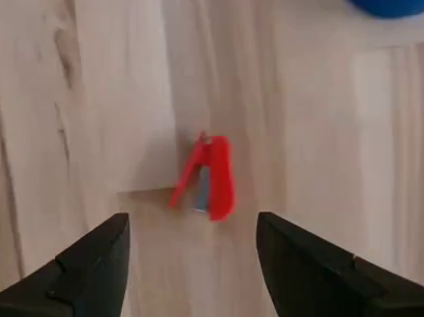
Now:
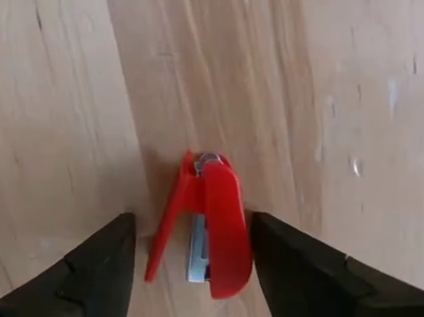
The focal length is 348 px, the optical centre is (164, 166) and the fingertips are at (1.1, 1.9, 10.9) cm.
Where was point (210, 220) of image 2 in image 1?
[212, 175]
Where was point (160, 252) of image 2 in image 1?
[179, 187]
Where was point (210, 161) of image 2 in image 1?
[216, 141]
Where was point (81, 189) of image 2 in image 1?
[136, 149]
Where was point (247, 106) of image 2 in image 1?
[241, 111]
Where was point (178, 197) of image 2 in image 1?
[194, 160]
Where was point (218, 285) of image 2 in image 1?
[213, 213]
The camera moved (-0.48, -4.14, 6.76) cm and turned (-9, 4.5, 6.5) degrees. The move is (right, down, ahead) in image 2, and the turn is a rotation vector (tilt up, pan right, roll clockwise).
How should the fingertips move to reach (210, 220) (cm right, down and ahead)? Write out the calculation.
Same point in image 1: (212, 175)
Lens distortion: small
With the camera's turn undone = (212, 175) rotated by (9, -4.5, -6.5) degrees = (182, 116)
Shift in y = 116 - 220 = -104 px
Pixels from centre = 116 - 166 = -50 px
Depth = (focal length · move down - pixels from centre · move ahead) / shift = (348 · (-4.14) - (-50) · 6.76) / (-104) = (-1440.72 - (-338)) / (-104) = -1102.72 / (-104) = 10.6 cm
Right of the camera = (x - centre x) · depth / focal length = (210 - 164) · 10.6 / 348 = 1.4 cm
Down from the camera = (y - centre y) · depth / focal length = (220 - 166) · 10.6 / 348 = 1.6 cm
From the fingertips = (right, down, depth) - fingertips = (1.4, 1.6, 10.6) - (1.1, 1.9, 10.9) = (0.3, -0.3, -0.3) cm
Between the fingers? yes
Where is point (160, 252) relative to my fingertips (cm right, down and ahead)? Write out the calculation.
Same point in image 1: (179, 187)
Lens distortion: small
With the camera's turn undone = (179, 187) rotated by (9, -4.5, -6.5) degrees = (151, 132)
Shift in y = 132 - 252 = -120 px
Pixels from centre = 132 - 166 = -34 px
Depth = (focal length · move down - pixels from centre · move ahead) / shift = (348 · (-4.14) - (-34) · 6.76) / (-120) = (-1440.72 - (-229.84)) / (-120) = -1210.88 / (-120) = 10.1 cm
Right of the camera = (x - centre x) · depth / focal length = (160 - 164) · 10.1 / 348 = -0.1 cm
Down from the camera = (y - centre y) · depth / focal length = (252 - 166) · 10.1 / 348 = 2.5 cm
From the fingertips = (right, down, depth) - fingertips = (-0.1, 2.5, 10.1) - (1.1, 1.9, 10.9) = (-1.2, 0.6, -0.8) cm
Between the fingers? yes
